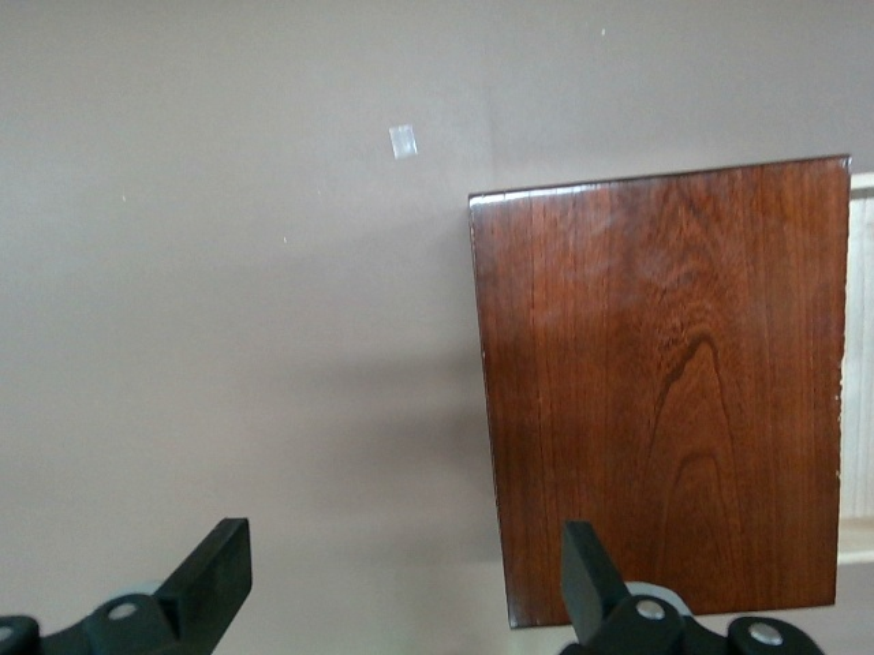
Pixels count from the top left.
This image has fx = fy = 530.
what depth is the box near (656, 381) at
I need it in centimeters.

38.0 cm

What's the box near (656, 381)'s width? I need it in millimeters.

253 mm

